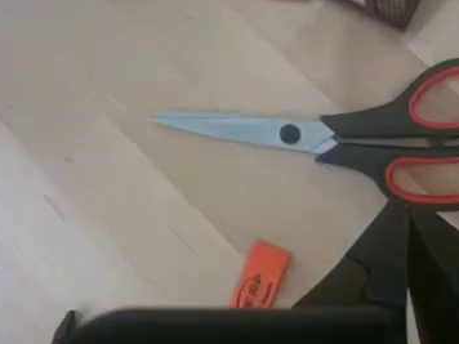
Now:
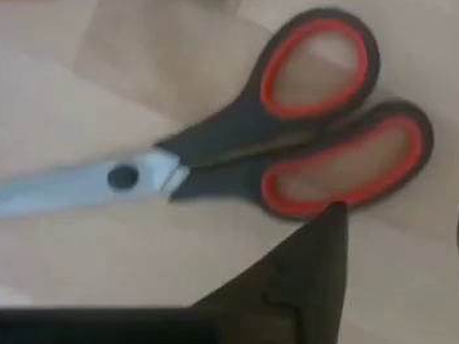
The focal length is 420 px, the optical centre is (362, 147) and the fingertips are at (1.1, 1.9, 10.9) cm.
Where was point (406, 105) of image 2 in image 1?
out of view
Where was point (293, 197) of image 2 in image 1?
[403, 186]
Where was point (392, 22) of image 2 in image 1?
out of view
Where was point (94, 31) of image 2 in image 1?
[305, 30]
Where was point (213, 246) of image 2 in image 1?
[333, 204]
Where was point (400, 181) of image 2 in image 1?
out of view
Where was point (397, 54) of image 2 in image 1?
out of view
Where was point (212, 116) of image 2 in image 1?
[365, 110]
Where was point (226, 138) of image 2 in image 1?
[370, 128]
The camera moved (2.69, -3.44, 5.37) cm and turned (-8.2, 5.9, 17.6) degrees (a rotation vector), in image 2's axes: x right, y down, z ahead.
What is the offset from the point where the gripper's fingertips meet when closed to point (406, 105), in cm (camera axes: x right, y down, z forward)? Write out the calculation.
Same point in image 1: out of view, so can't triangulate
Estimated depth ~ 15.7 cm
Right of the camera = (x - centre x) * depth / focal length = (406 - 362) * 15.7 / 420 = 1.6 cm
Down from the camera = (y - centre y) * depth / focal length = (105 - 147) * 15.7 / 420 = -1.6 cm
Offset = (right, down, depth) - fingertips = (1.6, -1.6, 15.7) - (1.1, 1.9, 10.9) = (0.5, -3.5, 4.8) cm
Would the fingertips close on that exact spot? no
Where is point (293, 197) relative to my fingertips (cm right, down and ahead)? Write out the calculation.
Same point in image 1: (403, 186)
Lens distortion: small
Corrected for the turn = (403, 186) rotated by (8.2, -5.9, -17.6) degrees = (361, 119)
Disparity in y = 119 - 197 = -78 px
Pixels from centre = 119 - 147 = -28 px
Depth = (focal length * move down - pixels from centre * move ahead) / disparity = (420 * (-3.44) - (-28) * 5.37) / (-78) = (-1444.8 - (-150.36)) / (-78) = -1294.44 / (-78) = 16.6 cm
Right of the camera = (x - centre x) * depth / focal length = (293 - 362) * 16.6 / 420 = -2.7 cm
Down from the camera = (y - centre y) * depth / focal length = (197 - 147) * 16.6 / 420 = 2.0 cm
Offset = (right, down, depth) - fingertips = (-2.7, 2.0, 16.6) - (1.1, 1.9, 10.9) = (-3.8, 0.1, 5.7) cm
Would the fingertips close on that exact spot? no
